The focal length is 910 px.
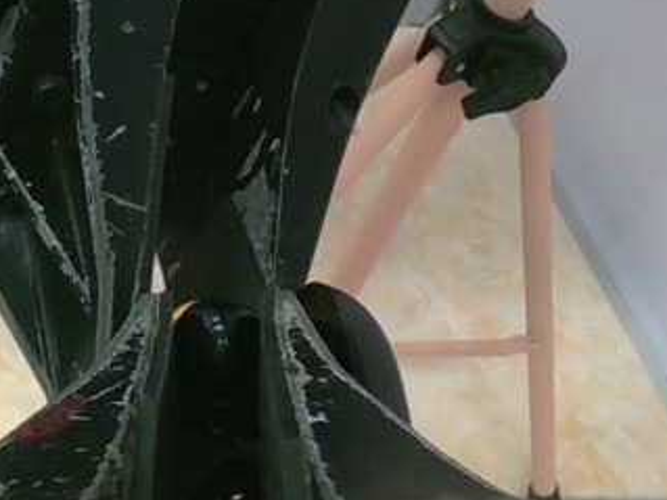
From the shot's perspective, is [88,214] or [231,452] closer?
[231,452]

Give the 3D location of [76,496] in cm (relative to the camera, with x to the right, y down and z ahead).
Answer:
(-2.0, 1.9, 7.0)

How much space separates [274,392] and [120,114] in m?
0.070

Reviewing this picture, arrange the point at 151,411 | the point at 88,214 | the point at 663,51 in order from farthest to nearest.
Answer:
the point at 663,51
the point at 88,214
the point at 151,411

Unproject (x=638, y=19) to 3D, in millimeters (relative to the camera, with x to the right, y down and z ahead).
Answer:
(238, -182, 724)

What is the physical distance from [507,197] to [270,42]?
59.2 cm

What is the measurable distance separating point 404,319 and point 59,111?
0.480 metres

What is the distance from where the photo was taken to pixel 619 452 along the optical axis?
630 mm

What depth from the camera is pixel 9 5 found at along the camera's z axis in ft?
0.573

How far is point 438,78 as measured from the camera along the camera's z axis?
14.65 inches

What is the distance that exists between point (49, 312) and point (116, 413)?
0.286 feet

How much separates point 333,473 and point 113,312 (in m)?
0.083

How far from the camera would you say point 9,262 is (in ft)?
0.599

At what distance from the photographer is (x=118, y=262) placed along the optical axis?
0.154 meters

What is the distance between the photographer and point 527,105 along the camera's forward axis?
395 millimetres

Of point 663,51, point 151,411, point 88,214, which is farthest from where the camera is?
point 663,51

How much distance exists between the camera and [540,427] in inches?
20.67

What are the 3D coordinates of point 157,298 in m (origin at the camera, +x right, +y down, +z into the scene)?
(-0.028, 0.007, 0.139)

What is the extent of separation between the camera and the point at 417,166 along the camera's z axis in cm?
43.5

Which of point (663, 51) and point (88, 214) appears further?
point (663, 51)

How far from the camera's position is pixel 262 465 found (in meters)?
0.128

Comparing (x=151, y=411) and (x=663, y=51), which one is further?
(x=663, y=51)

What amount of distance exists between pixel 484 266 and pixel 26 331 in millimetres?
546
